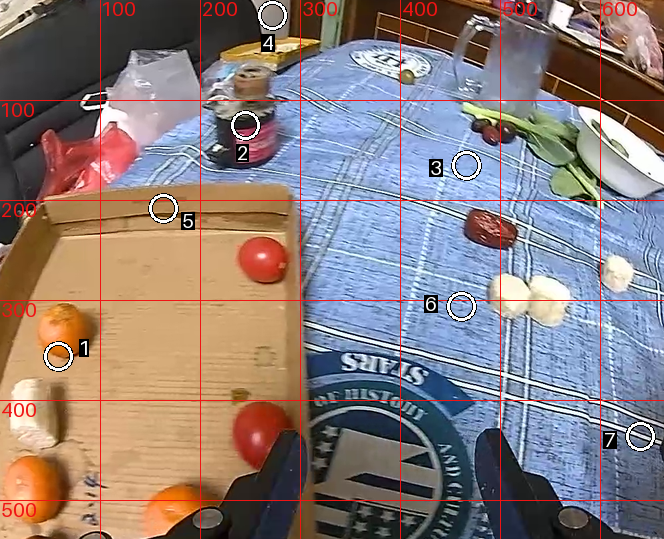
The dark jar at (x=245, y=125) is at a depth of 0.342 m.
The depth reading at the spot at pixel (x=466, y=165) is 0.398 m.
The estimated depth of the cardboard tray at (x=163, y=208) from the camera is 0.283 m.
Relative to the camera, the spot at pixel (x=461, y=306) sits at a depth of 0.270 m.
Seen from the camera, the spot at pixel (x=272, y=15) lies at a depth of 1.377 m.
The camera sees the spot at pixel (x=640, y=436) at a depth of 0.200 m.
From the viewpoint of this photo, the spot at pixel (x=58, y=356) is 0.202 m away.
